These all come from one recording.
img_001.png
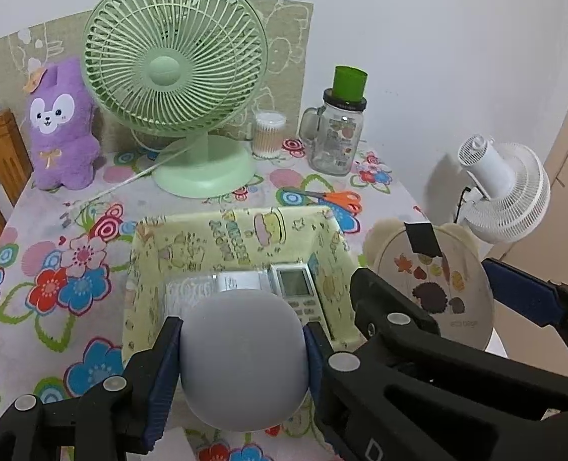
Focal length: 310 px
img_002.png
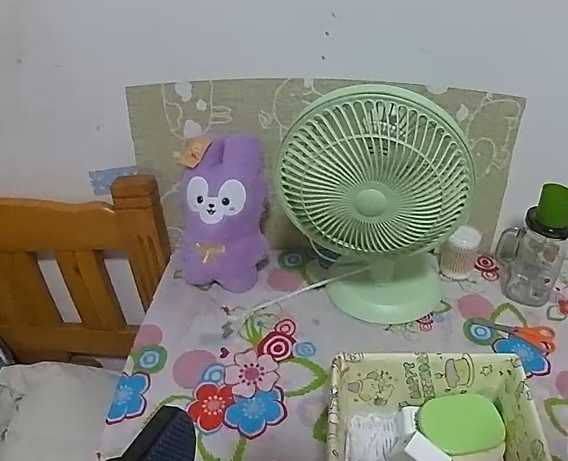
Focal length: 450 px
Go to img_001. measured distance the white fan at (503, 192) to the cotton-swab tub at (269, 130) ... 60.1 centimetres
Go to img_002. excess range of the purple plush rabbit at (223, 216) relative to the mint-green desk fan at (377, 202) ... 17.6 centimetres
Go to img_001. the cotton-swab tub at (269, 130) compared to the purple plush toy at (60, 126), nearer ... the purple plush toy
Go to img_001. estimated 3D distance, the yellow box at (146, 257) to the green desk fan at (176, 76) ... 18.9 centimetres
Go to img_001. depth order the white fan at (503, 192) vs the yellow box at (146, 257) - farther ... the white fan
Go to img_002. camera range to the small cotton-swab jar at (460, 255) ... 64.6 centimetres
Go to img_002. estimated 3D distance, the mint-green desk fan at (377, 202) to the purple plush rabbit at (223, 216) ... 25.3 centimetres
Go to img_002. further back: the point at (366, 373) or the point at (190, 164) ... the point at (190, 164)
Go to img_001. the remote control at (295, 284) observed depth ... 33.0 centimetres
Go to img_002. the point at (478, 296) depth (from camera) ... 63.2 centimetres
